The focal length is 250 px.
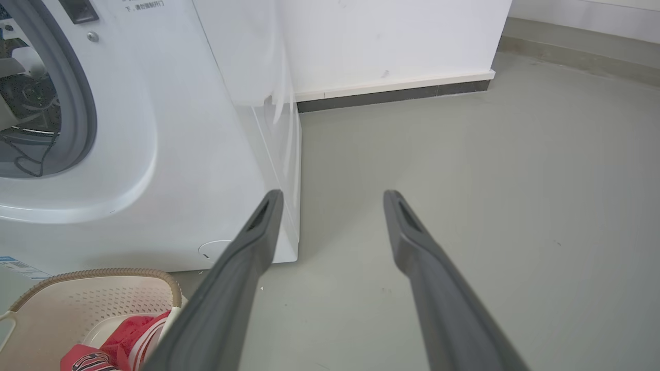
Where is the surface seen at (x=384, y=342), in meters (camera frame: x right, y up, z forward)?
(0.096, -0.274, 0.430)

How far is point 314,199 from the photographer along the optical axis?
0.66m

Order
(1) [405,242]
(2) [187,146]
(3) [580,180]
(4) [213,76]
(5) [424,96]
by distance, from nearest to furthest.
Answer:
(1) [405,242]
(4) [213,76]
(2) [187,146]
(3) [580,180]
(5) [424,96]

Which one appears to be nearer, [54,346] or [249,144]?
[249,144]

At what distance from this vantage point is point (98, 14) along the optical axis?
0.20 metres

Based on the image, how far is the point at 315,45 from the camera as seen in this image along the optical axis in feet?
2.54

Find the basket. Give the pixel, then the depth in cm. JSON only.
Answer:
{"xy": [103, 275], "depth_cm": 40.5}

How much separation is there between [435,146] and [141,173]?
2.305 feet

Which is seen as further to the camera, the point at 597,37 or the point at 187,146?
the point at 597,37

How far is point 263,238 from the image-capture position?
0.09 meters

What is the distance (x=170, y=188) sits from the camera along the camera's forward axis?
32.9 centimetres

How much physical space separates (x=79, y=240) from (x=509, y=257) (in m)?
0.78

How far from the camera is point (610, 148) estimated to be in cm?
66.4

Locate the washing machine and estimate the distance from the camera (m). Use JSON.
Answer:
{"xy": [169, 154], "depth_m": 0.287}

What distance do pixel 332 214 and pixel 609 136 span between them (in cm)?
82.9

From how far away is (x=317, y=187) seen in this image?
0.69 m

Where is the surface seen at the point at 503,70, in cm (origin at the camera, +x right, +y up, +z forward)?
(69.5, 44.2, 99.0)

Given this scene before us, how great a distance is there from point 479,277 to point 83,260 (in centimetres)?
75.0

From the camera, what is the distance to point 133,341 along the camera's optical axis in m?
0.41
